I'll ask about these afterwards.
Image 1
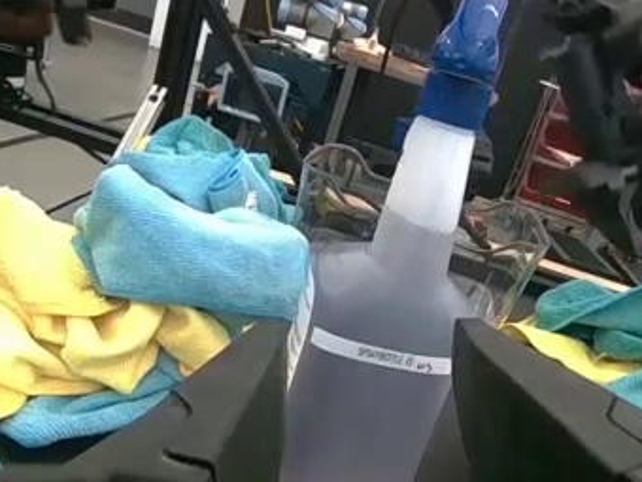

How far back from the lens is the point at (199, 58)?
Around 0.776 meters.

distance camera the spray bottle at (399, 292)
Around 0.299 meters.

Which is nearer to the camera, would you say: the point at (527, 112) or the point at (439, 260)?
The point at (439, 260).

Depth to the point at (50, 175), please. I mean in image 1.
Around 3.121 meters.

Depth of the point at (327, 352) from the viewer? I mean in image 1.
Around 0.302 meters.

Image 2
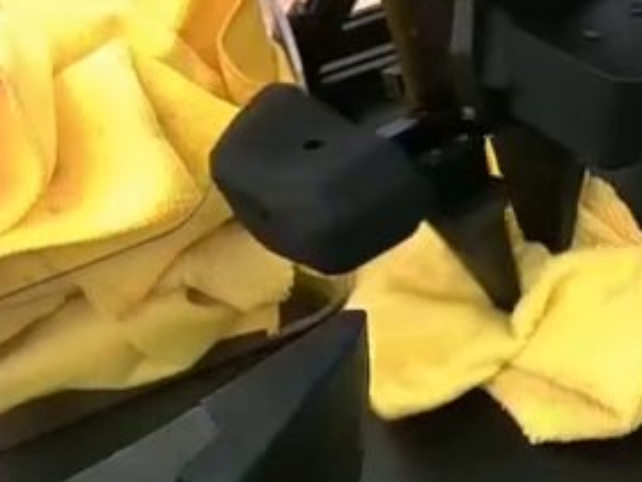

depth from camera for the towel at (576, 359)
Around 0.248 meters.

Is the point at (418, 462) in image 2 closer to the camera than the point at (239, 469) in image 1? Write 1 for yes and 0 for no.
0

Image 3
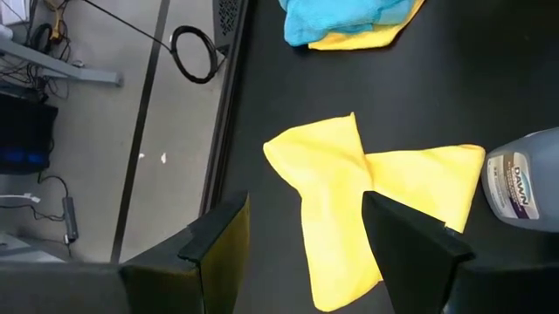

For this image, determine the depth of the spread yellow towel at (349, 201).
Around 0.353 meters.

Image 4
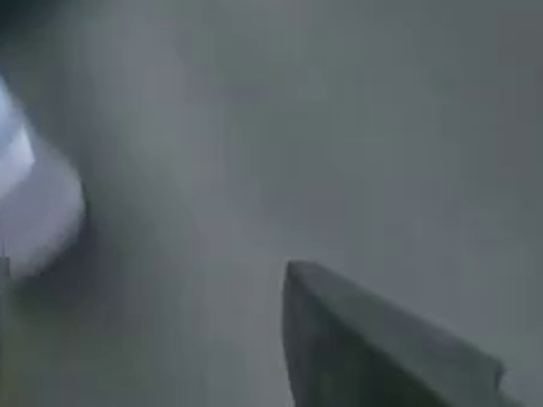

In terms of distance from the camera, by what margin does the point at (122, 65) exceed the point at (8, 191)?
Around 0.124 meters.

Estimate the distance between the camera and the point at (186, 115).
Around 0.530 meters.

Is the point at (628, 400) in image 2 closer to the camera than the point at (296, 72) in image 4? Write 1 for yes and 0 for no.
1

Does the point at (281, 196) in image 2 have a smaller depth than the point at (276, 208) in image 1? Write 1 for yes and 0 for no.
1

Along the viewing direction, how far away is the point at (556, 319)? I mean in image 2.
Around 0.258 meters.

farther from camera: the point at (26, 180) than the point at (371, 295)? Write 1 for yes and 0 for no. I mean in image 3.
1

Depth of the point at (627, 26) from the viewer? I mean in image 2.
Around 0.192 meters.

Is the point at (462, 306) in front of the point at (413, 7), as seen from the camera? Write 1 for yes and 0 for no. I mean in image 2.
0

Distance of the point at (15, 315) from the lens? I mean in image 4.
Around 0.480 meters.

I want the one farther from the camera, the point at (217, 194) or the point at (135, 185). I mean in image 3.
The point at (135, 185).

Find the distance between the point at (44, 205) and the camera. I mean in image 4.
Around 0.467 meters.

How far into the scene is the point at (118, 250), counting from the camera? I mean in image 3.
Around 1.678 meters.

